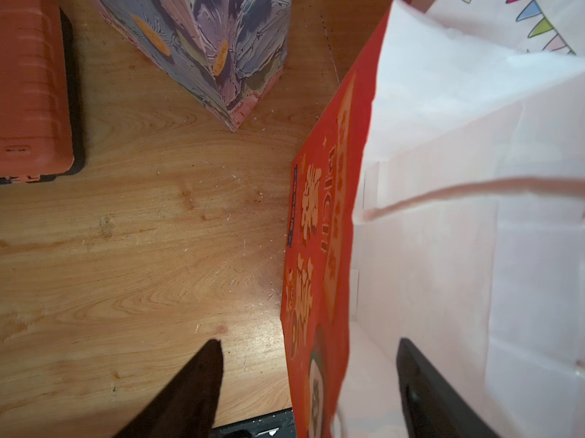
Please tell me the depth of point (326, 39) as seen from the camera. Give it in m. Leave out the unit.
0.354
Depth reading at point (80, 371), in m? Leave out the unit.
0.319
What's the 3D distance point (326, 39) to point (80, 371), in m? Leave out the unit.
0.522
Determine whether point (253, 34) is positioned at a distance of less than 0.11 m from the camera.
No.
